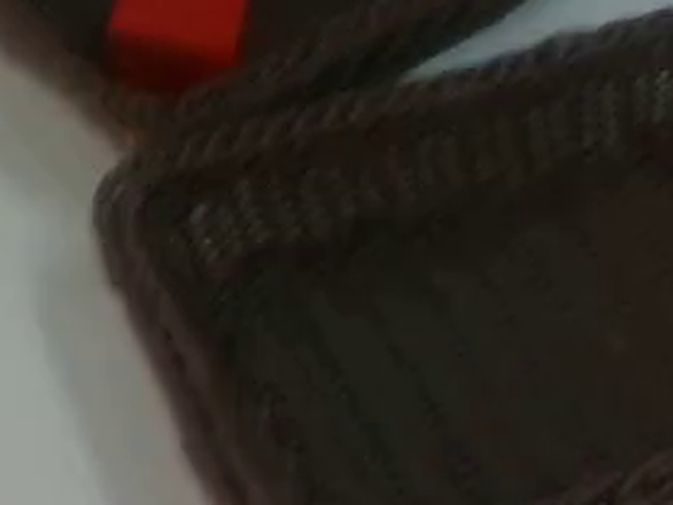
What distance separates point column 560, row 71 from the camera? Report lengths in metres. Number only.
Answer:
0.568
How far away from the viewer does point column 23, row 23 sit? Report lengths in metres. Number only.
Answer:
0.556
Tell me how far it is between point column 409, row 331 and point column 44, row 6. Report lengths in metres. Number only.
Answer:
0.232
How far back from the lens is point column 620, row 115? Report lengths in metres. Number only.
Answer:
0.591
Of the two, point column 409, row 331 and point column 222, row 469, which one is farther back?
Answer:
point column 409, row 331
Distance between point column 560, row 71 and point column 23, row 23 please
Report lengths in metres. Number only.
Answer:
0.203
